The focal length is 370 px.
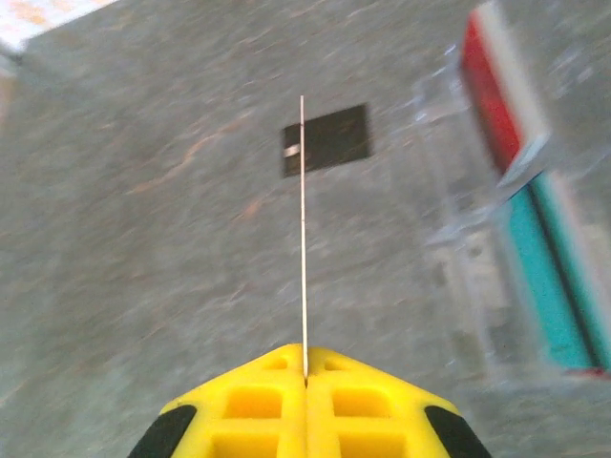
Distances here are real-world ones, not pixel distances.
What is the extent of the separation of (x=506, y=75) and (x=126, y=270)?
396mm

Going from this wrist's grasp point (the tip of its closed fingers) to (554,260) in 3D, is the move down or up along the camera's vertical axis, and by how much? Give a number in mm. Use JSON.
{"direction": "up", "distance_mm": 19}

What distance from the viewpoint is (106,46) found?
21.37 inches

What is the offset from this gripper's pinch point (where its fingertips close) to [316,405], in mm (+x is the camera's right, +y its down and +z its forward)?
(1, -4, -30)

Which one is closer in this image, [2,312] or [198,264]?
[198,264]

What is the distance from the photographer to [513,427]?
0.228 metres

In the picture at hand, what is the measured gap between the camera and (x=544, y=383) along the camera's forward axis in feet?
0.743

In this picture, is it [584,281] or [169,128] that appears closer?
[584,281]

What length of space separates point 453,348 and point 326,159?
0.184 m

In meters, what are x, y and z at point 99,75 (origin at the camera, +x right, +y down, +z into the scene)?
(-0.302, -0.216, 0.532)

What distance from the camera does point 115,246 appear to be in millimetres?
428

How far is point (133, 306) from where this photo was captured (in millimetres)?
393

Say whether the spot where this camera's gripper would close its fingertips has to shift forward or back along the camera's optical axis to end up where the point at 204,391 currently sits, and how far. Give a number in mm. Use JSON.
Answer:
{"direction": "back", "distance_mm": 25}

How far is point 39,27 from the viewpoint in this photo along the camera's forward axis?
0.643 m

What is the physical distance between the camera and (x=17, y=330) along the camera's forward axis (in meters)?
0.472

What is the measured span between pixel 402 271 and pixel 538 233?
4.50 inches

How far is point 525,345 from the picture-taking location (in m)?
0.235

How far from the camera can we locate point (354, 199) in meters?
0.311

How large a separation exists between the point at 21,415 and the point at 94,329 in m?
0.143

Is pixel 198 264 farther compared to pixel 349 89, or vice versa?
pixel 198 264

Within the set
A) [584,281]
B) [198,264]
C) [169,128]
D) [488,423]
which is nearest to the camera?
[584,281]

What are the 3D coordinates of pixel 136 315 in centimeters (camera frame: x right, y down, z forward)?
(-18.1, 9.4, 38.8)

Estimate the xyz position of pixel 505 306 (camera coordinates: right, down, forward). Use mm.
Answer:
(130, 53, 245)

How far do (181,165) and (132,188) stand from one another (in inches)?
3.04

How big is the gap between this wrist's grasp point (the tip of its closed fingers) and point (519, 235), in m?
0.151

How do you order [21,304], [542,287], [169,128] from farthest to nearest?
[21,304]
[169,128]
[542,287]

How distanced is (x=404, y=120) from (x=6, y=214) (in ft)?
1.937
